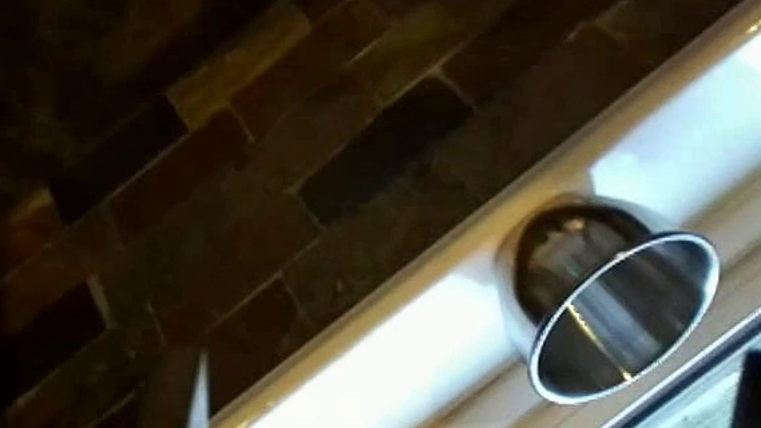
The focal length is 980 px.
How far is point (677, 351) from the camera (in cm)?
47.9
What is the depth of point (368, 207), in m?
0.491
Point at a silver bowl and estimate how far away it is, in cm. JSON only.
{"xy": [627, 317], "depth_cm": 44.1}
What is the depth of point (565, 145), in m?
0.425
